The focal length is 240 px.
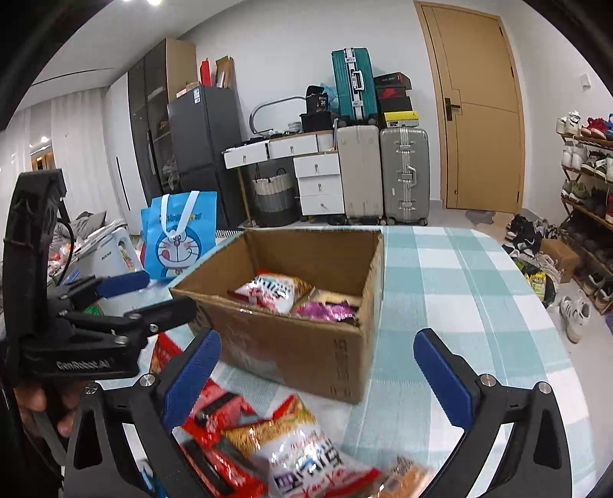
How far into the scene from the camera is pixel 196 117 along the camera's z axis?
1619 mm

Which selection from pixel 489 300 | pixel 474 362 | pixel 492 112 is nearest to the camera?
pixel 474 362

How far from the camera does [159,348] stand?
0.187 m

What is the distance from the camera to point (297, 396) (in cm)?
18.5

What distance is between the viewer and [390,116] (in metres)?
1.597

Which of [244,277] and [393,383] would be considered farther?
[244,277]

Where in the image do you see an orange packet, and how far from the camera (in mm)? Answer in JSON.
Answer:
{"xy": [264, 425], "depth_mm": 144}

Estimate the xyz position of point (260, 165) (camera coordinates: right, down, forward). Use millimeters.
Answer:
(-576, -998, 2161)

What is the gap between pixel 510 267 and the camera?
34.5 centimetres

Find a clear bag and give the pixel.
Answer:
(310, 459)

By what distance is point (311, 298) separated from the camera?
0.339 m

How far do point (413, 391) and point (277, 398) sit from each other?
5.57 inches

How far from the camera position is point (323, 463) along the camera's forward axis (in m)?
0.123

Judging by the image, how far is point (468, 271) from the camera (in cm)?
36.2

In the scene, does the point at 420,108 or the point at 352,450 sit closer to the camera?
the point at 352,450

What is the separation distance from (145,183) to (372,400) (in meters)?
3.301

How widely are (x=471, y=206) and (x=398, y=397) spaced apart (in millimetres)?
2630

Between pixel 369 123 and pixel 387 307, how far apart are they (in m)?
1.825

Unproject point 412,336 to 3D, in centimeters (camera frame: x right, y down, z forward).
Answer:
(11.7, 8.9, 26.5)
